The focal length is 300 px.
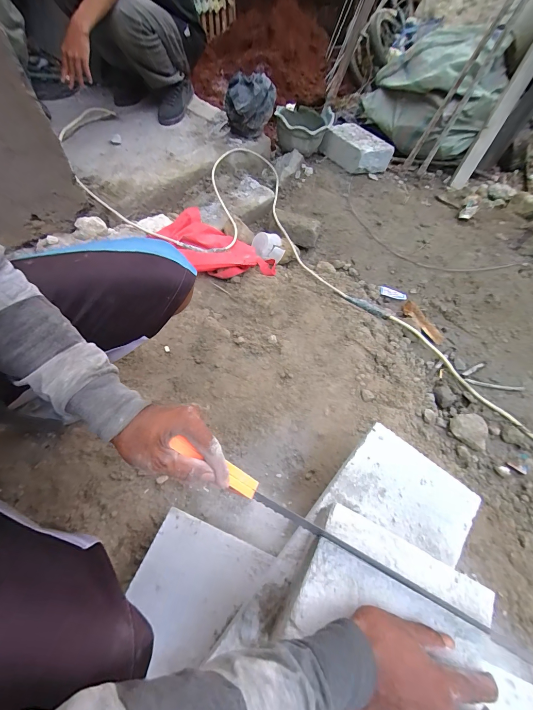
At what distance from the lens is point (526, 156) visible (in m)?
1.25

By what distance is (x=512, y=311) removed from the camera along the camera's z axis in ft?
3.23

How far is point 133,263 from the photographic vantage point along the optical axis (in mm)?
415

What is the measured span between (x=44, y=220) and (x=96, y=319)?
654mm

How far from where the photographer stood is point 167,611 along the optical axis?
0.45m

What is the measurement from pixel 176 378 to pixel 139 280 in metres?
0.35

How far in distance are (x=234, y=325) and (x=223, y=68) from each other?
159.6 centimetres

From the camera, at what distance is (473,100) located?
1.12 meters

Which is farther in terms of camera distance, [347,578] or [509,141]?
[509,141]

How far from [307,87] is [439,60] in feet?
2.12

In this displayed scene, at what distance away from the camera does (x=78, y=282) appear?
0.40 m

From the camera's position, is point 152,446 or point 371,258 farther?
point 371,258

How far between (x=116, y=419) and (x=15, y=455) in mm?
475

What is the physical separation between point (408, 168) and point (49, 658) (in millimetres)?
1766

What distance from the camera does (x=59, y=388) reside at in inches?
12.02

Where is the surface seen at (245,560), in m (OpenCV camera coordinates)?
(-0.035, 0.338, 0.491)

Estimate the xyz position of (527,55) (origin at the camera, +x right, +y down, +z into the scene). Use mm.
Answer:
(979, -1124, 1122)

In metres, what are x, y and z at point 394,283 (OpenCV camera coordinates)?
(0.454, -0.256, 1.062)

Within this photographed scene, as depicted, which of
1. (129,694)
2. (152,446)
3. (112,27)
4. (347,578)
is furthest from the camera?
(112,27)

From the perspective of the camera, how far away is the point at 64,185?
82.1 cm

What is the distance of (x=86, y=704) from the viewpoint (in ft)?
0.61

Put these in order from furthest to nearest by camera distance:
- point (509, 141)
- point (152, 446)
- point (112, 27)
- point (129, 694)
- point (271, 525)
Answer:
point (509, 141)
point (112, 27)
point (271, 525)
point (152, 446)
point (129, 694)

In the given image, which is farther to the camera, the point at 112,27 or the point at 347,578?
the point at 112,27
